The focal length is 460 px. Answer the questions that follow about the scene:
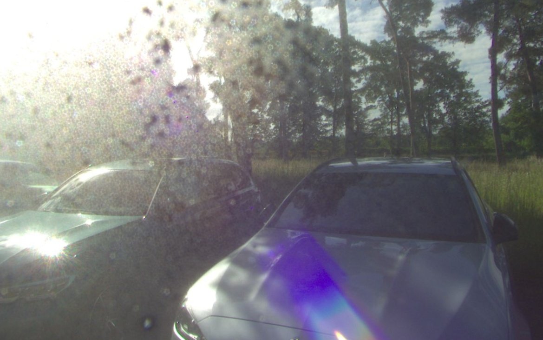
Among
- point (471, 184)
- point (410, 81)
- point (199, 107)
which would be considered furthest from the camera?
point (410, 81)

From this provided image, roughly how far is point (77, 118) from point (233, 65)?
1852cm

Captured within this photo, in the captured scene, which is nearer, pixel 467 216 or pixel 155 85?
pixel 467 216

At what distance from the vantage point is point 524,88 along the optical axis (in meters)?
50.5

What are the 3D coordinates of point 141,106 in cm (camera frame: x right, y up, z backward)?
(-715, 335, -2424)

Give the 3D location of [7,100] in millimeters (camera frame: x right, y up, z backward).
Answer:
(-17397, 4412, -28129)

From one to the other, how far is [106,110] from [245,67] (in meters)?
15.8

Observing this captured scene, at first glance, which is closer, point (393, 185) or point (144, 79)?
point (393, 185)

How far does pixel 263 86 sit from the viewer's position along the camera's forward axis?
13.1 m

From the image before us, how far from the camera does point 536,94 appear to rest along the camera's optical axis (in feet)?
148

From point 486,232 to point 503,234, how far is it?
0.33 feet

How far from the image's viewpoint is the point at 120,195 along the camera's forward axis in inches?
225

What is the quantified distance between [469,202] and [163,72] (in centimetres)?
2130

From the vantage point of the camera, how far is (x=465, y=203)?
3.31 metres

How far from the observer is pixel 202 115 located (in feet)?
31.4

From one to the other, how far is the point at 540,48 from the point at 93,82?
50.0m

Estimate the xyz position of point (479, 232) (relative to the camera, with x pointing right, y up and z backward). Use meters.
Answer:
(1.35, -0.39, -3.20)

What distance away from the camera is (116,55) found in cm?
849

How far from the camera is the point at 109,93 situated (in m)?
23.2

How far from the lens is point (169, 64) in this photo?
23123 millimetres

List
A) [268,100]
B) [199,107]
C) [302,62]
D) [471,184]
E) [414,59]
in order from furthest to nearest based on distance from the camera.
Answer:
[414,59] > [268,100] > [302,62] > [199,107] > [471,184]

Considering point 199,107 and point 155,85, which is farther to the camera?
point 155,85

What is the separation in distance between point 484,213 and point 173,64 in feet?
80.4
